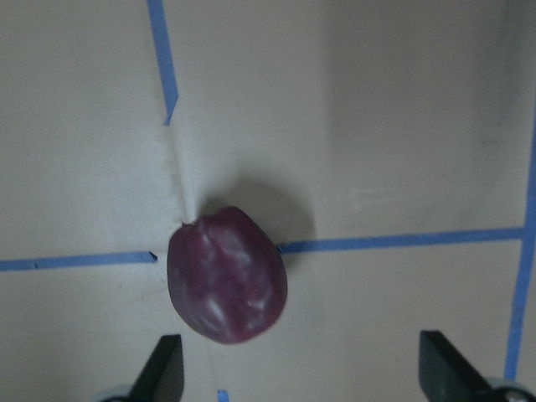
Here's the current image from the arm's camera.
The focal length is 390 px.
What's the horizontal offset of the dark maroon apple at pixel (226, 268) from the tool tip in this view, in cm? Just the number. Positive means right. -4.0
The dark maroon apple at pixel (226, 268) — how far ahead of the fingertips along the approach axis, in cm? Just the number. 8.9
